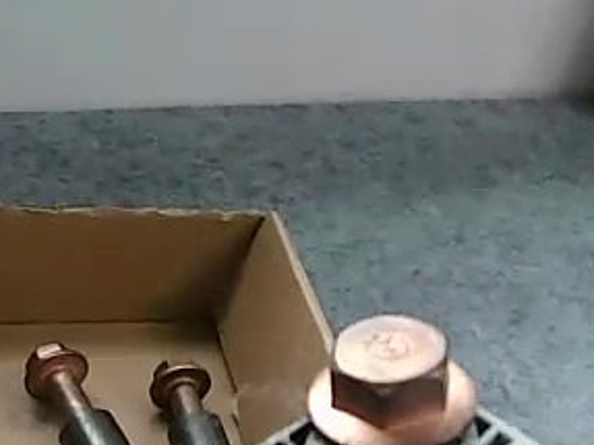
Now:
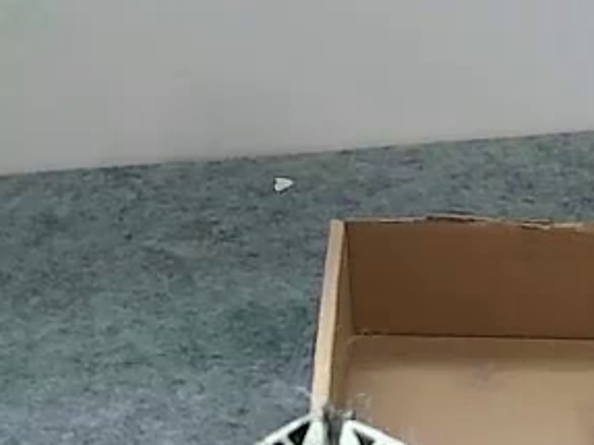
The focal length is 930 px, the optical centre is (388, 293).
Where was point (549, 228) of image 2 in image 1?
[58, 213]
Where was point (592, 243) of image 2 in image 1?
[104, 228]
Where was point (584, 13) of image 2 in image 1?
out of view
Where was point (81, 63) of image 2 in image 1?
out of view
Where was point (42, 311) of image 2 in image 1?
out of view
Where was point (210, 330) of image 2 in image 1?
out of view
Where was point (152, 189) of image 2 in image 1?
out of view
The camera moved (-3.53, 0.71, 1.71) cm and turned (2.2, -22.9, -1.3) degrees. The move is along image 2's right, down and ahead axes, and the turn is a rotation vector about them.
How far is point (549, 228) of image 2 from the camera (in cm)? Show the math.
Match in image 1: (58, 213)
Lens distortion: small
Without the rotation = (58, 213) rotated by (-2.2, 22.9, 1.3) degrees = (444, 250)
Disparity in x = 444 − 549 = -105 px
Pixels from centre = 444 − 388 = 56 px
Depth = (focal length × move right − pixels from centre × move ahead) ÷ disparity = (930 × (-3.53) − 56 × 1.71) ÷ (-105) = (-3282.9 − 95.76) ÷ (-105) = -3378.66 ÷ (-105) = 32.2 cm
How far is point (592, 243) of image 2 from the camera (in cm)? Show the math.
Match in image 1: (104, 228)
Lens distortion: small
Without the rotation = (104, 228) rotated by (-2.2, 22.9, 1.3) degrees = (486, 264)
Disparity in x = 486 − 592 = -106 px
Pixels from centre = 486 − 388 = 98 px
Depth = (focal length × move right − pixels from centre × move ahead) ÷ disparity = (930 × (-3.53) − 98 × 1.71) ÷ (-106) = (-3282.9 − 167.58) ÷ (-106) = -3450.48 ÷ (-106) = 32.6 cm
